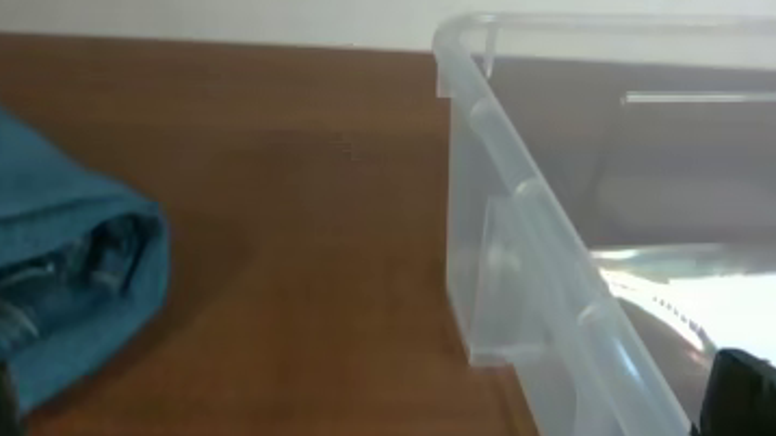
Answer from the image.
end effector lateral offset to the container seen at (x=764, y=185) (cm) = 21.7 to the right
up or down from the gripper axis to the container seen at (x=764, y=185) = down
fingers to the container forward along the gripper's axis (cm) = 26.4
